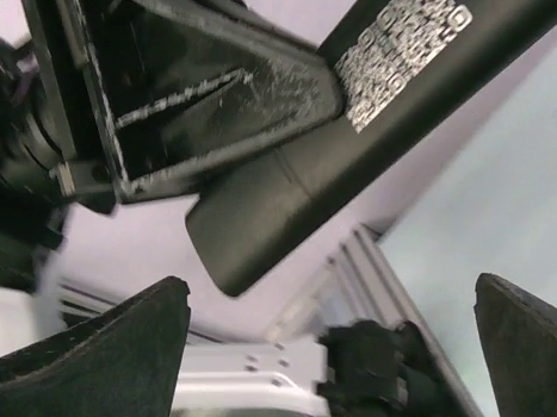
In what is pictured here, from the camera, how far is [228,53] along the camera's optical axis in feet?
0.51

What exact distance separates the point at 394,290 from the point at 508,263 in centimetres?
16.5

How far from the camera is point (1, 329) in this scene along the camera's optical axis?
14.10 inches

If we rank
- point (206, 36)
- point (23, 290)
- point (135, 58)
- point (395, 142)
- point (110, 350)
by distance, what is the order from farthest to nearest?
point (23, 290) > point (135, 58) > point (206, 36) > point (395, 142) > point (110, 350)

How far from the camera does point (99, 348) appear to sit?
0.314 feet

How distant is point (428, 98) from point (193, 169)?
0.251 ft

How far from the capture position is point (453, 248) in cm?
59.9

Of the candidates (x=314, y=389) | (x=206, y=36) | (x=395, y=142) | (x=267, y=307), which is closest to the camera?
(x=395, y=142)

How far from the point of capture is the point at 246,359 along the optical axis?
46.4cm

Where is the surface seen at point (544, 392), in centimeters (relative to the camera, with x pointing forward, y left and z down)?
(9.4, -5.2, 3.6)

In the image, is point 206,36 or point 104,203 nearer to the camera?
point 206,36

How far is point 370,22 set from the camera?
12.7cm

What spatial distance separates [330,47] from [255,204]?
5.3 cm

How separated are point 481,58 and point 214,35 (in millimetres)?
81

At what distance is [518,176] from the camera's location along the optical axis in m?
0.57

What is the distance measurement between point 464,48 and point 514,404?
0.08 m

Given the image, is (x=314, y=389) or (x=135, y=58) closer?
(x=135, y=58)

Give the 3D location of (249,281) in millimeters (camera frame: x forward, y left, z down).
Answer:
(178, 9, 25)

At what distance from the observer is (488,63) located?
0.11m

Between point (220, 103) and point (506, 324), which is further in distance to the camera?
point (220, 103)

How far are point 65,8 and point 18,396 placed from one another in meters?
0.15

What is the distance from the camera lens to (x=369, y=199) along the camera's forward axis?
0.77 metres

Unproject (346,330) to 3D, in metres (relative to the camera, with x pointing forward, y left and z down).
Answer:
(0.469, -0.064, 0.113)
